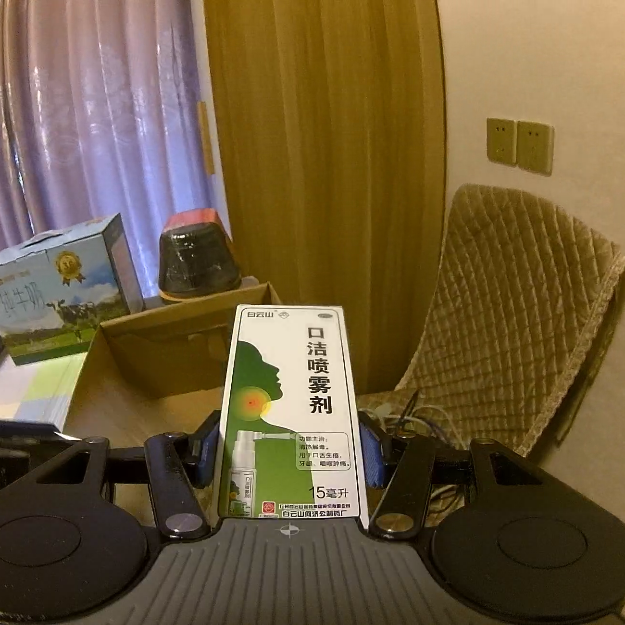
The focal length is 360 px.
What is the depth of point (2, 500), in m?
0.05
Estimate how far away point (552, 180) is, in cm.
44.2
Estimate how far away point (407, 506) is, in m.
0.06
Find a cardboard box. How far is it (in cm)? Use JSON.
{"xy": [48, 292], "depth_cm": 49.6}
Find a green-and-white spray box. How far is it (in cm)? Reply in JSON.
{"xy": [288, 450], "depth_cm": 11.6}
